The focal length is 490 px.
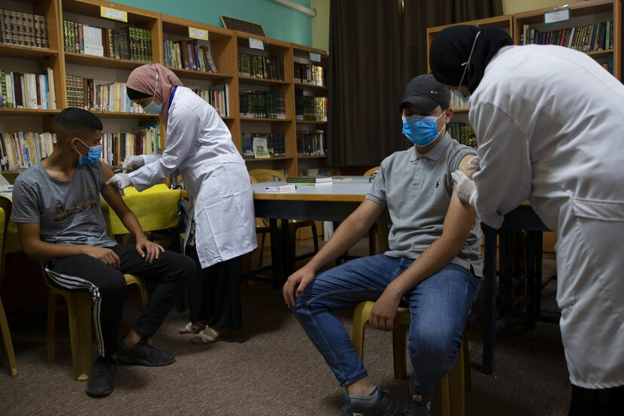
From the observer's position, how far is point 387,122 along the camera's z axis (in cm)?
499

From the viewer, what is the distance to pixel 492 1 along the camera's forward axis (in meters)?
4.34

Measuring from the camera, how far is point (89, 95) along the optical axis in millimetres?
3382

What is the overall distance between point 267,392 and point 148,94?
141 centimetres

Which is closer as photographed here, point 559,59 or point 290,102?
point 559,59

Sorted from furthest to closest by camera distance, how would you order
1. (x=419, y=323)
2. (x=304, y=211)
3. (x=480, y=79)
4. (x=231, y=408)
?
1. (x=304, y=211)
2. (x=231, y=408)
3. (x=419, y=323)
4. (x=480, y=79)

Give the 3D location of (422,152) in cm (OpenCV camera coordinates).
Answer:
(39, -19, 169)

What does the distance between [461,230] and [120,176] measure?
1.58 metres

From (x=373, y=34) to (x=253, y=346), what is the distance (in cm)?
374

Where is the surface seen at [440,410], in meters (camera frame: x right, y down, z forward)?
(0.43, 0.68, 1.64)

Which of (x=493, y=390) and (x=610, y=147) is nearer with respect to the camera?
(x=610, y=147)

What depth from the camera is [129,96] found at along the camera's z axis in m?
2.32

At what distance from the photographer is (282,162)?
5.03 m

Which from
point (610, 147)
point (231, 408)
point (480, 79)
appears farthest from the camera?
point (231, 408)

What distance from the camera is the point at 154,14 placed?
3592 millimetres

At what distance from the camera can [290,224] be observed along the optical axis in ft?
11.0

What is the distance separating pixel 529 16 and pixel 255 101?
8.13 ft

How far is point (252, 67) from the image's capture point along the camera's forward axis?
14.9 ft

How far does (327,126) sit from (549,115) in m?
4.58

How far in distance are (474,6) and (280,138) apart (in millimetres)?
2206

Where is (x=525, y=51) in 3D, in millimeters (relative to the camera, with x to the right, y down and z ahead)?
(430, -314, 958)

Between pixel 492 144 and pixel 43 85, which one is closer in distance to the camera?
pixel 492 144

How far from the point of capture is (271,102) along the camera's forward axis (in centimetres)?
472
